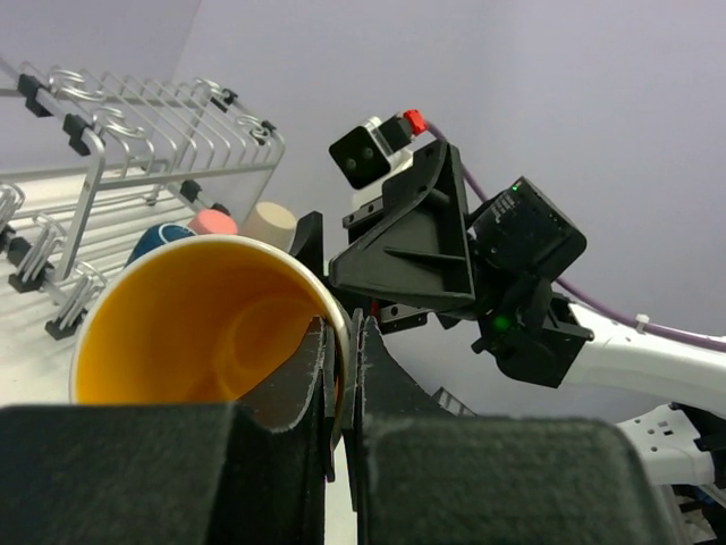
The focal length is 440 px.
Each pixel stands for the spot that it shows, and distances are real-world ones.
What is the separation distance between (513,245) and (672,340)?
7.54 inches

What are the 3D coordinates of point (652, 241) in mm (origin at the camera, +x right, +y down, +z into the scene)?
(412, -51, 638)

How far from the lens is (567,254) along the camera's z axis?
0.322 m

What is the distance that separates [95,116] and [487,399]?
712 millimetres

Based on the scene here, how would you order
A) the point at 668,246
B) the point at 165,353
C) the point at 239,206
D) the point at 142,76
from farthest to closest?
the point at 239,206 → the point at 142,76 → the point at 668,246 → the point at 165,353

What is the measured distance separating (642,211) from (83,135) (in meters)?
0.689

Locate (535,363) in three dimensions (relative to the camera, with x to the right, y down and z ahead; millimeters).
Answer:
(132, 70, 350)

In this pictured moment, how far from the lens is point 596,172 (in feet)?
2.080

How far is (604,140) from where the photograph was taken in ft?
2.030

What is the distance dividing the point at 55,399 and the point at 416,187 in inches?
16.74

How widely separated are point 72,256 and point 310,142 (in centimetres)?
43.4

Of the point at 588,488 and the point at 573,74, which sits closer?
the point at 588,488

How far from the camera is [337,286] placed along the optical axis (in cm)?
19.5

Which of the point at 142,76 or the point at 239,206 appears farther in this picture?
the point at 239,206

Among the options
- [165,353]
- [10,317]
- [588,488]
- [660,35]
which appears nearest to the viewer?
[588,488]

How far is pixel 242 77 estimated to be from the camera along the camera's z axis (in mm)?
756

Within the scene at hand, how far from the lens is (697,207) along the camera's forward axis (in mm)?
608

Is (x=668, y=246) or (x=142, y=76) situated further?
(x=142, y=76)

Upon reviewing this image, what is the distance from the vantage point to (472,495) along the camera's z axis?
3.6 cm

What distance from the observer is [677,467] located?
16.04 inches

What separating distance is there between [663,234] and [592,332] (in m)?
0.378

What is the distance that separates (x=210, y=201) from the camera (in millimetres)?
730

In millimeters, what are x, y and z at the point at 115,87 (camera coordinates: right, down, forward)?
(-401, -295, 688)
